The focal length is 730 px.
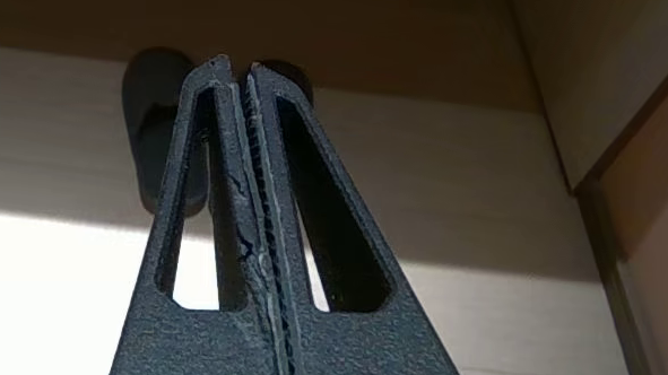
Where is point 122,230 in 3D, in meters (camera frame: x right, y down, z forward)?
(-0.241, 0.051, 0.811)

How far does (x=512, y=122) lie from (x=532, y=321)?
0.297m

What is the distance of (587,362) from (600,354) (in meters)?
0.021

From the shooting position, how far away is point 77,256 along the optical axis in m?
0.779

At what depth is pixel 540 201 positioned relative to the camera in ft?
3.239

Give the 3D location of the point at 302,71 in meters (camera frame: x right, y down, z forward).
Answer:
(-0.045, -0.155, 0.978)

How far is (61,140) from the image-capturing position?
2.819 feet

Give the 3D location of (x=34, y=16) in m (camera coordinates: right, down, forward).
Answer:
(-0.427, -0.243, 0.969)

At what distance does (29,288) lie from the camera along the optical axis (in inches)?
29.30

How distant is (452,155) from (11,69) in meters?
0.593

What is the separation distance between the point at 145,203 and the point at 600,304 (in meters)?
0.529

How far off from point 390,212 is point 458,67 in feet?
0.970

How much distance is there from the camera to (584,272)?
939mm

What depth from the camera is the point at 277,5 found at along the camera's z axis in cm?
109.6

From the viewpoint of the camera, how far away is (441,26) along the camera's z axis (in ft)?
3.770

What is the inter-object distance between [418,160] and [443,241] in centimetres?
11.9

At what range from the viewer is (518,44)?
116.3cm

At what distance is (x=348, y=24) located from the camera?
110.7cm
